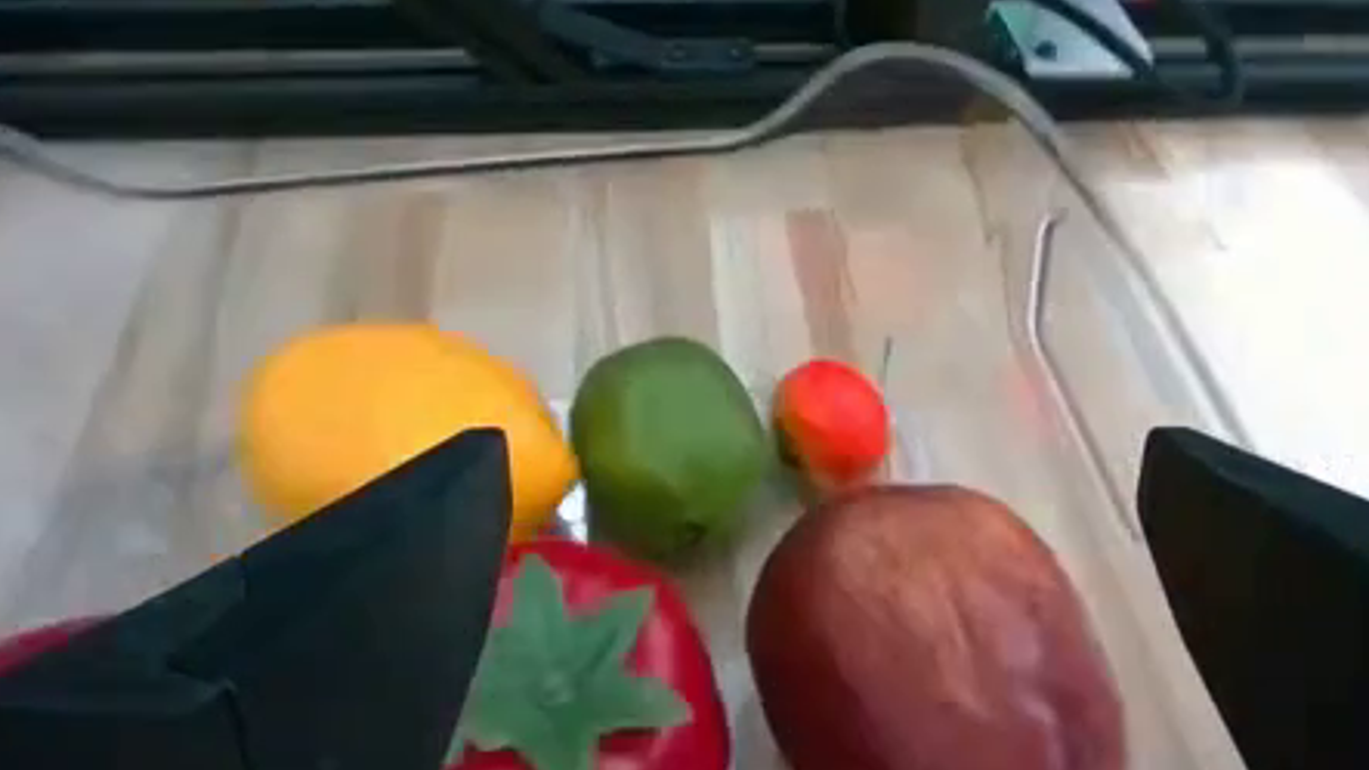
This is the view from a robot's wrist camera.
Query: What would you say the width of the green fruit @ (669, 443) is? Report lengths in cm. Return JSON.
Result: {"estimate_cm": 4.3}
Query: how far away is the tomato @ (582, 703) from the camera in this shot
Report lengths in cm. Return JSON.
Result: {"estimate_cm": 16.2}
